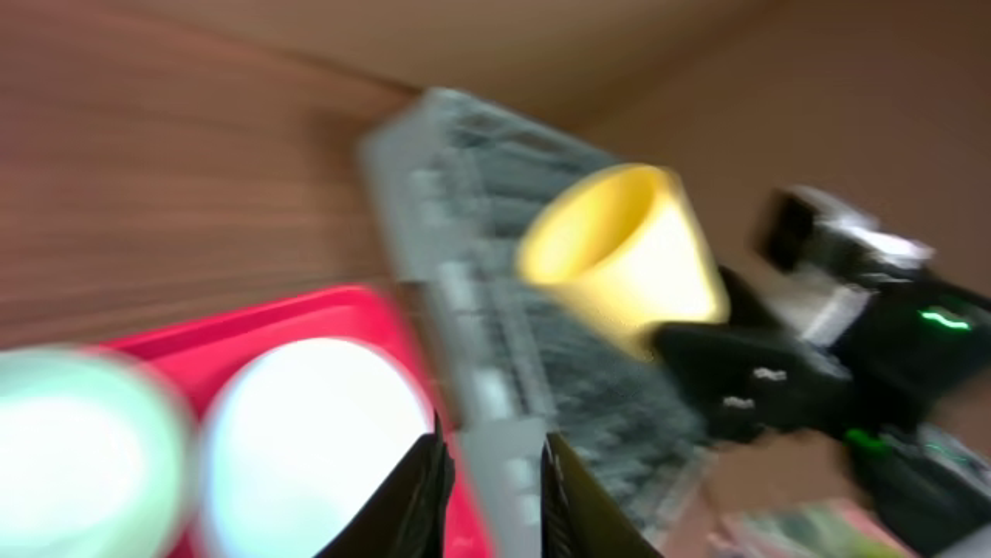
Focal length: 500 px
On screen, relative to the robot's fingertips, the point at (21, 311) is higher.
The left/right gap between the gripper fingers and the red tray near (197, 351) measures 193 mm left.
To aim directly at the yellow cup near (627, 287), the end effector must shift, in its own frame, down.
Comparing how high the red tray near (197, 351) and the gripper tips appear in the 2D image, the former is higher.
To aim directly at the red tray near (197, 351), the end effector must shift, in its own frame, down.
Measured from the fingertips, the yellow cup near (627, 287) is 135 mm away.
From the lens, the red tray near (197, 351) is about 322 mm away.
